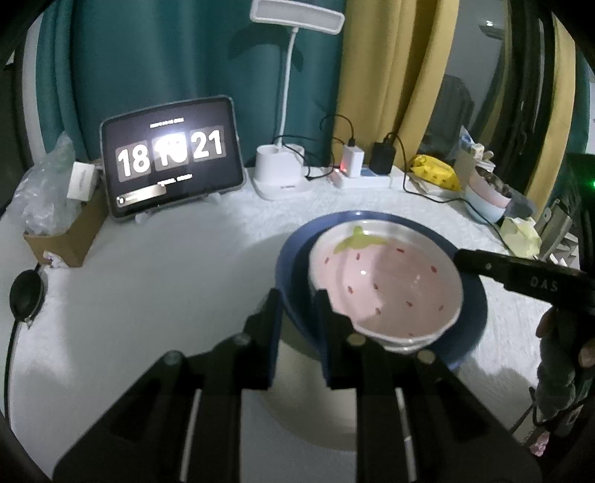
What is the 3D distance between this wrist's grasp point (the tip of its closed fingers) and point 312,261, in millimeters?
35

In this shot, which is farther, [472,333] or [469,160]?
[469,160]

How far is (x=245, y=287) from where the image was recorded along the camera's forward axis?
0.831 feet

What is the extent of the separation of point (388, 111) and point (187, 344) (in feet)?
1.819

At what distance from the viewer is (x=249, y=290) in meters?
0.250

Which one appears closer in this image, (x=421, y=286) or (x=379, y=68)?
(x=421, y=286)

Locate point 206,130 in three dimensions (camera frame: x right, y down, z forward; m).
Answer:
(-0.154, -0.190, 0.341)

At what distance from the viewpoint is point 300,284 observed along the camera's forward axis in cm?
16.2

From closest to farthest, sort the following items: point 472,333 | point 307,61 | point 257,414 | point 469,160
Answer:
point 472,333 < point 257,414 < point 307,61 < point 469,160

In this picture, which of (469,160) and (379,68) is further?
(469,160)

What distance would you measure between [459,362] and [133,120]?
48.6 centimetres

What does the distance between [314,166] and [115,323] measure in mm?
480

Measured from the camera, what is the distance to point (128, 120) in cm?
26.3

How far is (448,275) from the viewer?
15.3cm

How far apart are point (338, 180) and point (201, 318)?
0.360 metres

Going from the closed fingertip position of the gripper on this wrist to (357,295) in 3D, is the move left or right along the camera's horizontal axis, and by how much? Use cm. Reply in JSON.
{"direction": "right", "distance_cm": 5.4}

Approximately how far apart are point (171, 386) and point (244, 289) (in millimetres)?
199

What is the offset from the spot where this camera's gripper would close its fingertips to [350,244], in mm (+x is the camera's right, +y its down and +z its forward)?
(49, -31, 69)

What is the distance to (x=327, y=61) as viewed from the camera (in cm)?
36.7

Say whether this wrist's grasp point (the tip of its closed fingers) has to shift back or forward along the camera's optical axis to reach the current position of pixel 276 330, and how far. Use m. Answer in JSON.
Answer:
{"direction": "back", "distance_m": 0.041}

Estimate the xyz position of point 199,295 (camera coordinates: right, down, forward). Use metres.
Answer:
(-0.108, 0.062, 0.235)

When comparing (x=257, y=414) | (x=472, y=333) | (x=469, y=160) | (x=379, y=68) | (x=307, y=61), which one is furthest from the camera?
(x=469, y=160)

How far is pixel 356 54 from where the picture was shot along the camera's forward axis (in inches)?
12.66

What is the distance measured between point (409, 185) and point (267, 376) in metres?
0.547

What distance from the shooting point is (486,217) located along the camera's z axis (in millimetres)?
372

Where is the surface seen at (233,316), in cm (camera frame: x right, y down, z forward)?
(-6.5, 7.9, 22.3)

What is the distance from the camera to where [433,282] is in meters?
0.167
